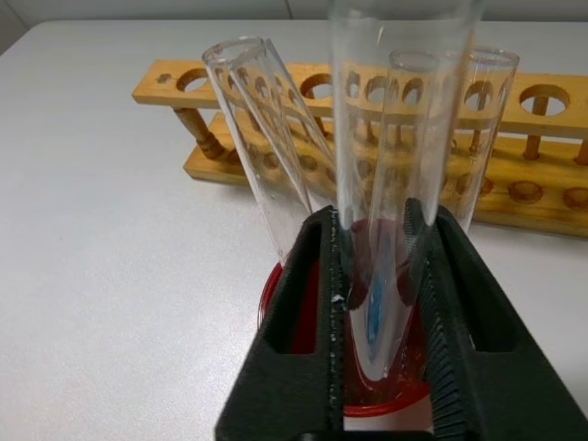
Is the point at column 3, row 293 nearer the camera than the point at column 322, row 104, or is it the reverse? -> the point at column 322, row 104
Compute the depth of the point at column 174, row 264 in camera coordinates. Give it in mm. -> approximately 322 millimeters
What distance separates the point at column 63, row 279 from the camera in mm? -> approximately 344 millimeters
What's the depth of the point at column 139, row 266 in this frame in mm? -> approximately 330 millimeters
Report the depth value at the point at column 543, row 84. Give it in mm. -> approximately 204 millimeters
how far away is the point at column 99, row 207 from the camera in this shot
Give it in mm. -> approximately 381 millimeters
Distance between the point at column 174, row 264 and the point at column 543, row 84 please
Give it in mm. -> approximately 254 millimeters
